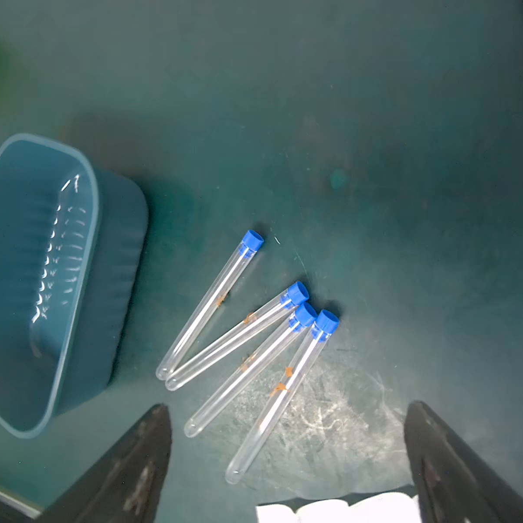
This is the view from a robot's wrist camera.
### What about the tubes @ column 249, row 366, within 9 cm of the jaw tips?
No

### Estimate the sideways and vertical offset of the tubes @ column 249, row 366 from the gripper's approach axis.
3.0 cm to the left; 10.3 cm down

